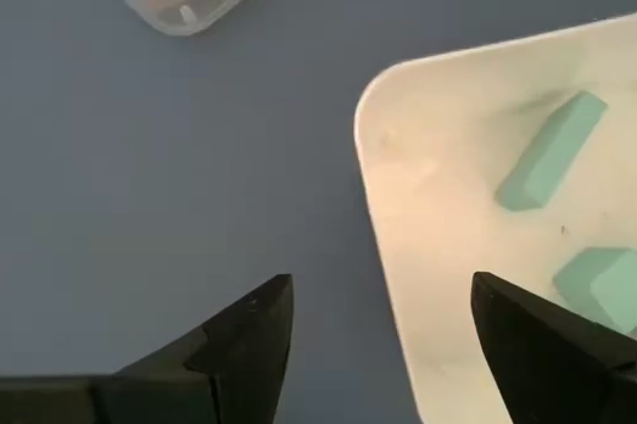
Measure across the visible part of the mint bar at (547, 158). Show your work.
Actual size ~ 6.5 cm
Opposite edges: (512, 210), (591, 95)
Size in the image = sqrt((591 - 512)**2 + (210 - 95)**2) = 140 px
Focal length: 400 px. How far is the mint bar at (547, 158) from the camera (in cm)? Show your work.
Depth = focal length * actual size / size in the image = 400 * 6.5 / 140 = 18.6 cm
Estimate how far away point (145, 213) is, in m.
0.212
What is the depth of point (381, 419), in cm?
21.0
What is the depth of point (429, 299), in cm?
20.8
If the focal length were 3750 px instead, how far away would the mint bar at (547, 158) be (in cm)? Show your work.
Depth = focal length * actual size / size in the image = 3750 * 6.5 / 140 = 174.1 cm
